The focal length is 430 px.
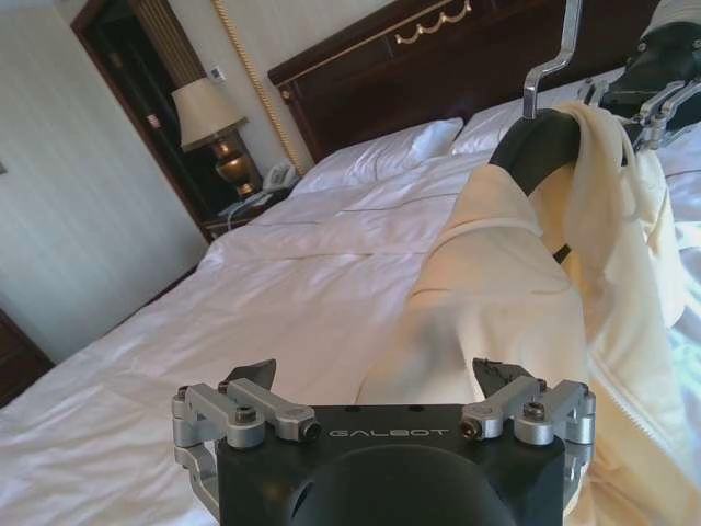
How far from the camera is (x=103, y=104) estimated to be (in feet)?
11.042

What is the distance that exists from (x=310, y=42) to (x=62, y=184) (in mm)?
2216

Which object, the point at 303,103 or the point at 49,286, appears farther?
the point at 49,286

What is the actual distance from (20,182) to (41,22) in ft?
3.875

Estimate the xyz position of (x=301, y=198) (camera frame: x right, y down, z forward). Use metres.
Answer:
(-0.226, -0.310, 1.915)

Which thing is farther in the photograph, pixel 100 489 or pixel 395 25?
pixel 395 25

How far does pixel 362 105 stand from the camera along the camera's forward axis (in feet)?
7.151

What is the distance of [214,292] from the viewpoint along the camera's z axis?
4.924 feet

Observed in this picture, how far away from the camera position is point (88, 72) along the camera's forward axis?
3.294 m

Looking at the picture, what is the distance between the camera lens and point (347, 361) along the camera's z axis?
83.0cm

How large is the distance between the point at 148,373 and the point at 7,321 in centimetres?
201.0

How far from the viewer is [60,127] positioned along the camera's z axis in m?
3.149

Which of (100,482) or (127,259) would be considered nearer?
(100,482)

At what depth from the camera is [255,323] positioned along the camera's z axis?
3.699 feet

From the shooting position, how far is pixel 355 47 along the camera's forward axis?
200.5 cm

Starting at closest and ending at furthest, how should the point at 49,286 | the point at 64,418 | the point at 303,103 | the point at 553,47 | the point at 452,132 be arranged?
1. the point at 64,418
2. the point at 553,47
3. the point at 452,132
4. the point at 303,103
5. the point at 49,286

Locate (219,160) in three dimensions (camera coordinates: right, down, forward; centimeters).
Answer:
(-83.3, -67.9, 269.6)

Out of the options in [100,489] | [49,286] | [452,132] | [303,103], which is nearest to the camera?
[100,489]

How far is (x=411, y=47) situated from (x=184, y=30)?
1548 millimetres

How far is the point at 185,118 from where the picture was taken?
2516 mm

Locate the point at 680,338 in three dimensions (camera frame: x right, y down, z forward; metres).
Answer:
(0.433, 0.091, 0.565)

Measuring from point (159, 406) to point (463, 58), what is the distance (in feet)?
5.554

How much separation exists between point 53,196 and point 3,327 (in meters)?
1.066
